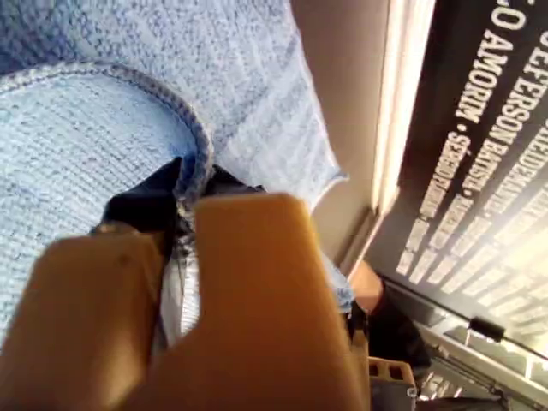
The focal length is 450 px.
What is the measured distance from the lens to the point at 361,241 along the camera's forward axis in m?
0.688

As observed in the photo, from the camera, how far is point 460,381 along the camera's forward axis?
229.5 cm
